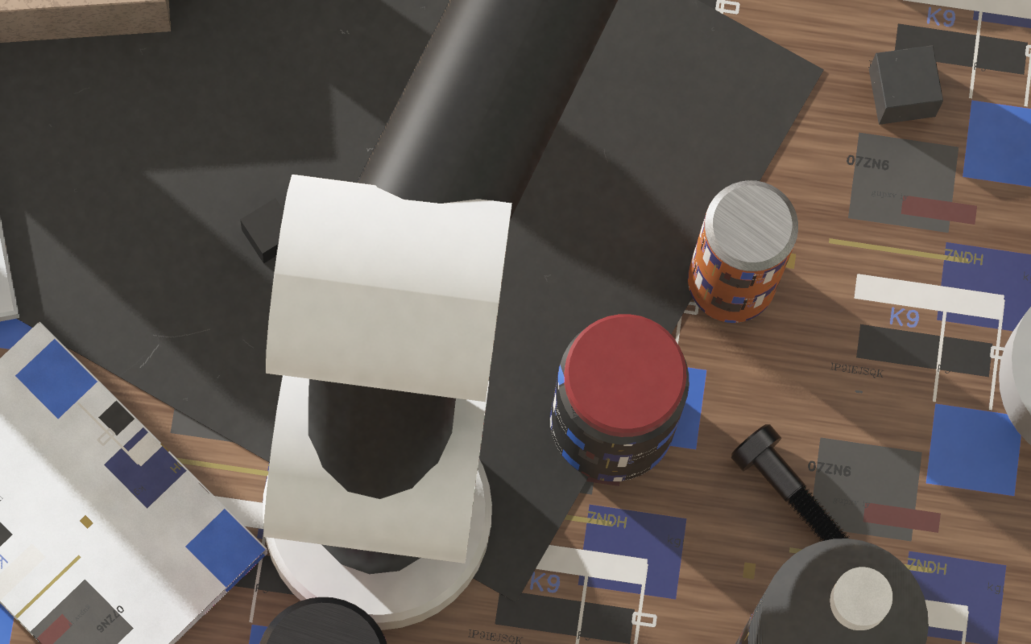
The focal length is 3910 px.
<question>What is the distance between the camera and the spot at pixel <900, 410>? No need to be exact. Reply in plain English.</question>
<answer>Close to 2.3m.</answer>
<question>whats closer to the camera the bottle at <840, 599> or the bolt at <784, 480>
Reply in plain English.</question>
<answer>I'd say the bottle.</answer>
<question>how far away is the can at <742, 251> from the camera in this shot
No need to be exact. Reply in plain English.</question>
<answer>It's 2.2m away.</answer>
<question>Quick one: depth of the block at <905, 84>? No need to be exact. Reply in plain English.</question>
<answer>It's 2.3m away.</answer>
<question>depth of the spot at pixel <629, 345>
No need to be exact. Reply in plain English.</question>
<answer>2.2m.</answer>
